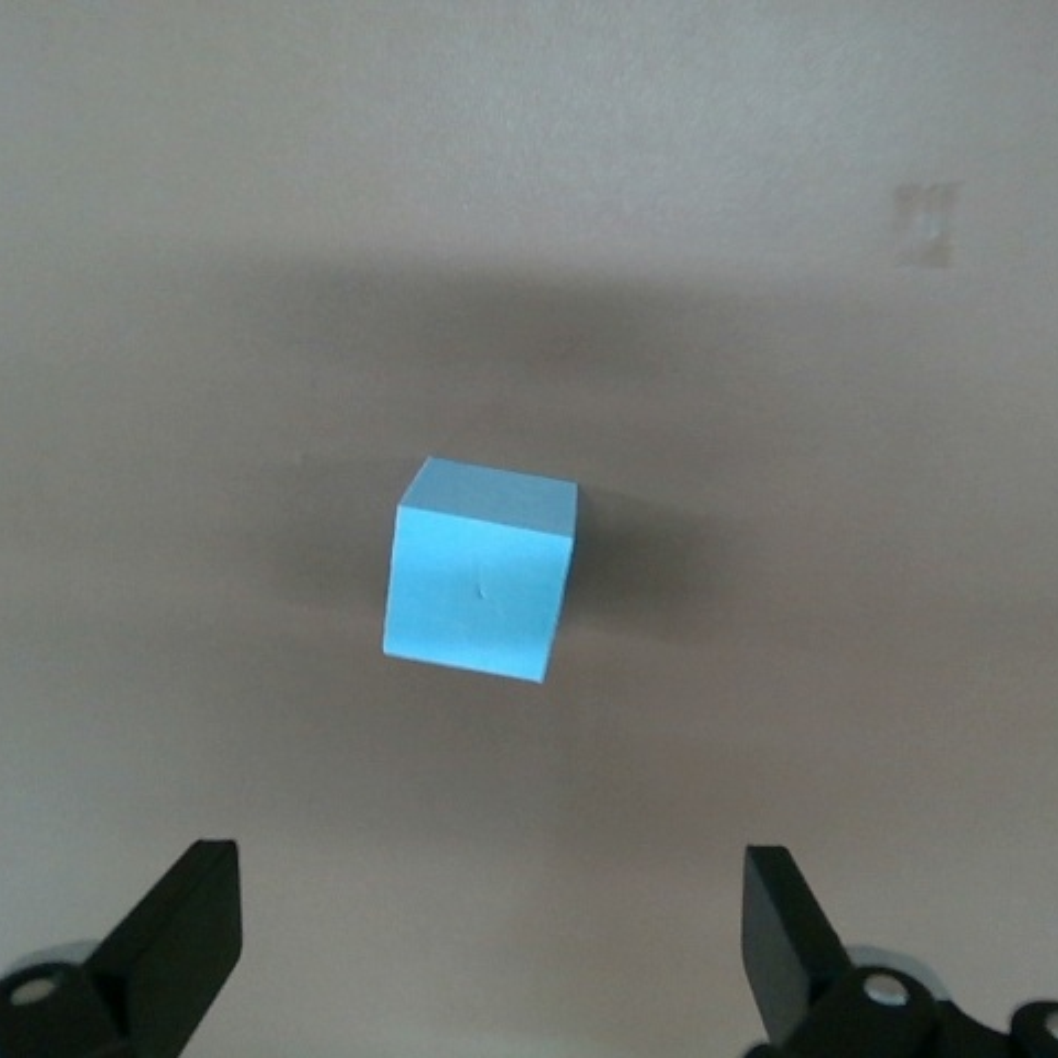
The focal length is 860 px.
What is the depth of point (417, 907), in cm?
44.8
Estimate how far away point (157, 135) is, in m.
0.31
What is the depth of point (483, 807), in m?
0.42
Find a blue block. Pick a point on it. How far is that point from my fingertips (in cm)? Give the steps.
Where the fingertips would meet: pixel (495, 861), depth ≈ 16.4 cm
Blue block: pixel (481, 556), depth ≈ 30.5 cm
Ahead = object depth − fingertip depth = 30.5 − 16.4 = 14.1 cm
Right of the fingertips ≈ -1.4 cm
Down from the fingertips ≈ -5.6 cm
Distance = √(ahead² + right² + down²) = √(14.1² + (-1.4)² + (-5.6)²) = 15.2 cm
